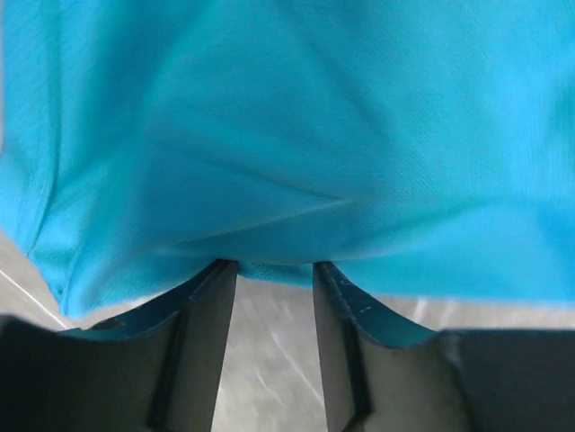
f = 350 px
### In this picture, how far from the camera is the surface at <498, 199>?
14.1 cm.

### Which is the closer of the two, the surface at <424, 256> or the surface at <182, 221>?
The surface at <182, 221>.

### If I'm looking through this camera, how far away is the surface at <333, 18>?
10.2 cm.

### How far do you reckon the surface at <361, 105> is from the surface at <333, 18>?
2.8 cm.

### Distance of the surface at <507, 219> from camera < 20 cm?
Yes.

### 5 cm — is the surface at <342, 51> closer than that to the camera?
No.

### Could you tell me how far apart the surface at <342, 51> and the surface at <424, 256> really are?
9.3 cm.

### How far is the surface at <361, 105> from me, looking through this camera?
11.8 cm.

